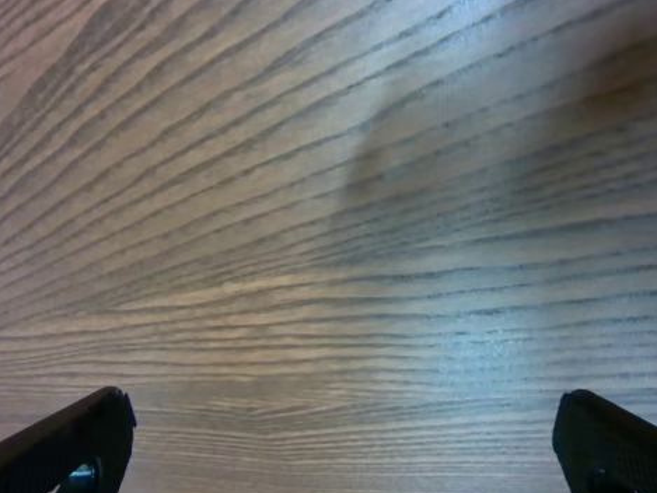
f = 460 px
* **farther item, pixel (264, 348) vs pixel (502, 171):** pixel (264, 348)
* **farther from lens, pixel (80, 60) or pixel (18, 468):** pixel (80, 60)
* **pixel (377, 402) camera distance (centimeters):** 20.7
* **distance from camera to pixel (367, 462) (centimeters):** 22.8
